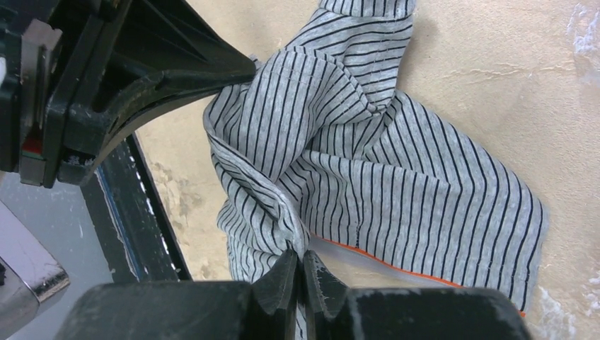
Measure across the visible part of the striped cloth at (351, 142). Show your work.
Actual size ≈ 16.8 cm
Endpoints: (205, 127), (494, 158)
Size in the image = sqrt((494 - 205)^2 + (158 - 127)^2) = 291 px
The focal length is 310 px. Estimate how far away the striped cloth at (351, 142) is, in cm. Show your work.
Distance = focal length * actual size / size in the image = 310 * 16.8 / 291 = 17.9 cm
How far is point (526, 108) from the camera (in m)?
0.172
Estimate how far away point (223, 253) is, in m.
0.294
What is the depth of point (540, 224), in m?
0.171
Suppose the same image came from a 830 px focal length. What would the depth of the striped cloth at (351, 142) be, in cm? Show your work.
Distance = focal length * actual size / size in the image = 830 * 16.8 / 291 = 47.9 cm
